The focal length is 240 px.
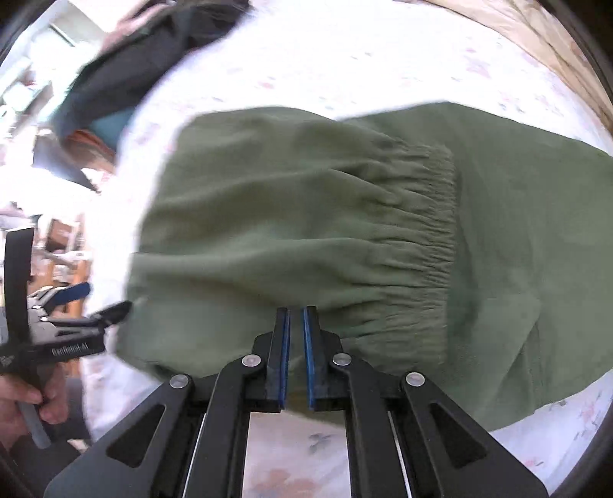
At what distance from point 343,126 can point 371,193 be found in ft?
0.22

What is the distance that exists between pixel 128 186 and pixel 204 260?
30.6 centimetres

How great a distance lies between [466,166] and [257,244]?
0.17 m

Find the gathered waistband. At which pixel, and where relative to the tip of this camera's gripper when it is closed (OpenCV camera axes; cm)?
[428,237], offset (8.5, -4.8, 0.8)

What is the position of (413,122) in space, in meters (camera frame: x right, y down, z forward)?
(0.103, -0.117, 0.166)

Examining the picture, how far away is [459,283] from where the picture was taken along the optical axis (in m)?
0.13

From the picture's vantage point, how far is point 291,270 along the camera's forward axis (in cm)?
14.0

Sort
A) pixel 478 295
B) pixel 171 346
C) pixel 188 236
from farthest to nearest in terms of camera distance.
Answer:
pixel 188 236 > pixel 171 346 > pixel 478 295

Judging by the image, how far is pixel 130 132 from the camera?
1.203 ft

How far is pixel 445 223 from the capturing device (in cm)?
13.8

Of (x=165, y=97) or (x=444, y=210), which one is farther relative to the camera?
(x=165, y=97)

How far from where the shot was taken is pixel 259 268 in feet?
0.46

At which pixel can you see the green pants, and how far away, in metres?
[345, 237], 0.146 metres

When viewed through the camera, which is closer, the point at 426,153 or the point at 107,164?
the point at 426,153

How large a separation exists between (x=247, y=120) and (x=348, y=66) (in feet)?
0.60

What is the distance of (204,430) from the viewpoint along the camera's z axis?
45 mm

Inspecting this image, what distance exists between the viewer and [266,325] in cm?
13.9

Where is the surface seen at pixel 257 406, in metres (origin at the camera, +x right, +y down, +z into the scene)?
(-0.013, 0.048, 0.063)

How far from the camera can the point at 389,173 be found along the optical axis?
154mm
